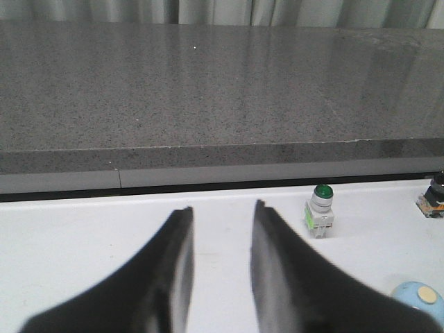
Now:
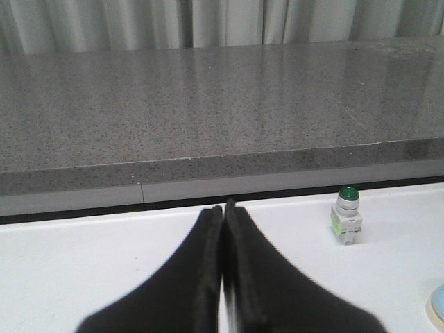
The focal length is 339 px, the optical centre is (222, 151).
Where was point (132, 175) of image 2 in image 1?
[110, 161]
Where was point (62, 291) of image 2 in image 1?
[34, 276]
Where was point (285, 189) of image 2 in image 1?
[263, 180]
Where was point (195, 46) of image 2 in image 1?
[181, 22]
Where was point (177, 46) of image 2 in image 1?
[161, 21]
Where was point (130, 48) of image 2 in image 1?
[113, 20]
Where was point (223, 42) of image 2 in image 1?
[210, 20]
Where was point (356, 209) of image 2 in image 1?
[329, 207]
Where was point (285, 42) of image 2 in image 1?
[273, 25]
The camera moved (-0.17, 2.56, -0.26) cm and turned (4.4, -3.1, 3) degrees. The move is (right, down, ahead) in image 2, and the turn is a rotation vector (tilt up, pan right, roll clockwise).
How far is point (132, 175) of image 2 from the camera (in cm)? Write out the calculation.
Same point in image 1: (110, 161)
Lens distortion: small
With the camera's turn undone = (110, 161) rotated by (-4.4, 3.1, -3) degrees = (131, 192)
Disparity in y = 192 − 175 = 17 px
Pixels from centre = 192 − 151 = 41 px
Depth = (focal length × move down − pixels from centre × move ahead) ÷ disparity = (339 × 2.56 − 41 × (-0.26)) ÷ 17 = (867.84 − (-10.66)) ÷ 17 = 878.5 ÷ 17 = 51.7 cm
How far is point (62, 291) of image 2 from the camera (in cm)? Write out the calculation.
Same point in image 1: (34, 276)
Lens distortion: small
With the camera's turn undone = (34, 276) rotated by (-4.4, 3.1, -3) degrees = (59, 312)
Disparity in y = 312 − 291 = 21 px
Pixels from centre = 312 − 151 = 161 px
Depth = (focal length × move down − pixels from centre × move ahead) ÷ disparity = (339 × 2.56 − 161 × (-0.26)) ÷ 21 = (867.84 − (-41.86)) ÷ 21 = 909.7 ÷ 21 = 43.3 cm
